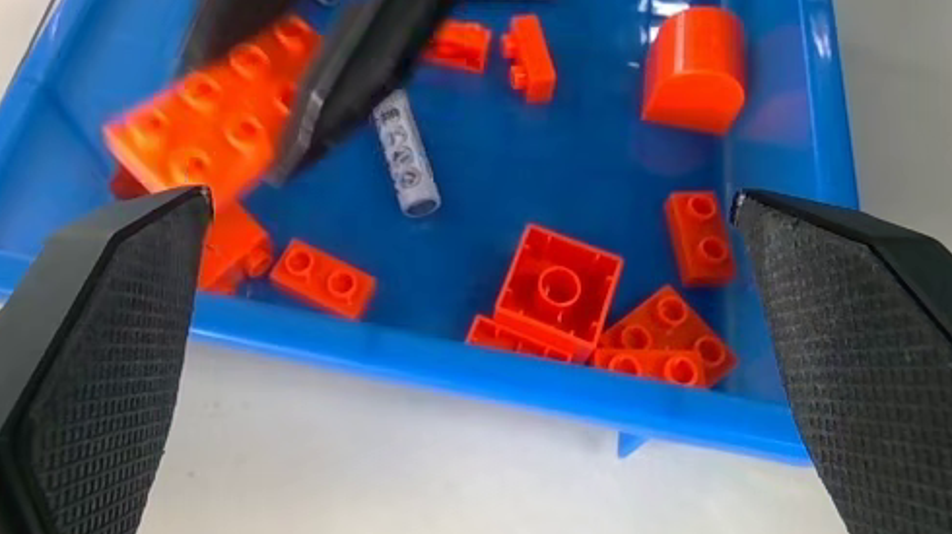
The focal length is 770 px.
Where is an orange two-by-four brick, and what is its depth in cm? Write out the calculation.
Position in the image: (210, 131)
Edge pixels: (199, 70), (263, 172)
Size in the image = √((263 − 199)² + (172 − 70)²) = 120 px
Physical size ≈ 3.2 cm
Distance = focal length × physical size / size in the image = 770 × 3.2 / 120 = 20.5 cm
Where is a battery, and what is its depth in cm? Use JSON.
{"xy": [408, 166], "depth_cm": 25.1}
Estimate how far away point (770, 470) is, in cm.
22.0
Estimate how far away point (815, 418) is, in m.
0.08
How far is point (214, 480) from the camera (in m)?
0.22
